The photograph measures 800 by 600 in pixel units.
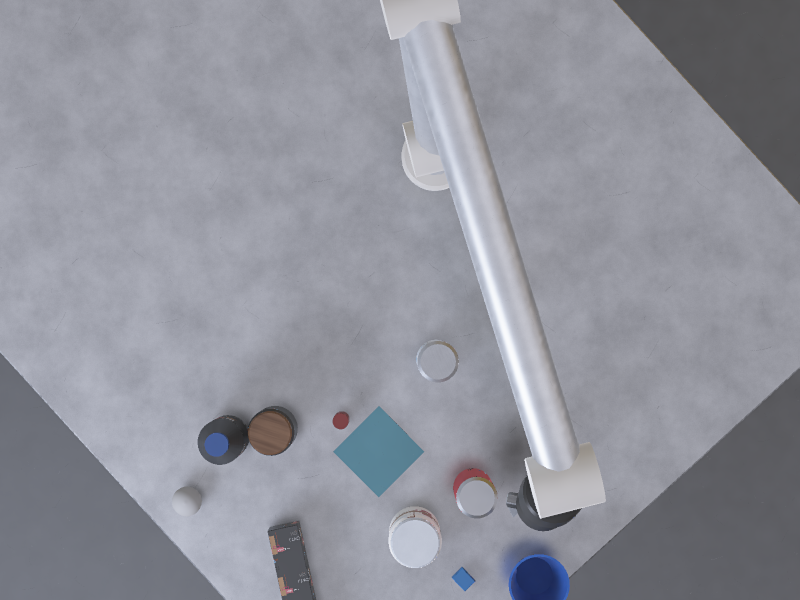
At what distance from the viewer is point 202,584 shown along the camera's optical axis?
9.680 ft

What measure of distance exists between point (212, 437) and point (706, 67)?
1253 mm

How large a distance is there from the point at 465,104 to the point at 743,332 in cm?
70.6

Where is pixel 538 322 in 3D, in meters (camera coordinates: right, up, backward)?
(0.150, -0.024, -1.843)

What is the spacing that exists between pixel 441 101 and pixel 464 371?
61.5cm

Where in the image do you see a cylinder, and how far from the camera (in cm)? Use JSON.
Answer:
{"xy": [341, 420], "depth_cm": 225.7}

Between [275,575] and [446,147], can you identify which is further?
[275,575]

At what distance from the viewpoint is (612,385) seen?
2.30 meters

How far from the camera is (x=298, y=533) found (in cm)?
225.6

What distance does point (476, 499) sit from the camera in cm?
216.9

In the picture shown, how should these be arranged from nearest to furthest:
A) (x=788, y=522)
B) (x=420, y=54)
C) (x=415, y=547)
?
(x=420, y=54), (x=415, y=547), (x=788, y=522)

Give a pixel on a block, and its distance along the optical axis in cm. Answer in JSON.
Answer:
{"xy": [463, 579], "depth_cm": 228.8}

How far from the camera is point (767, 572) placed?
9.681 ft

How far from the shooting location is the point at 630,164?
90.84 inches

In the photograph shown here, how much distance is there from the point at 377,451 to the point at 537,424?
0.48 metres

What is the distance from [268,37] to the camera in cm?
230.9

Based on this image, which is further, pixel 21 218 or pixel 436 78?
pixel 21 218

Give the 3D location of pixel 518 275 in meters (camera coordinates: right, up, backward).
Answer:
(0.127, 0.026, -1.823)

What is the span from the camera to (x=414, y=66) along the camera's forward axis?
1.78 meters
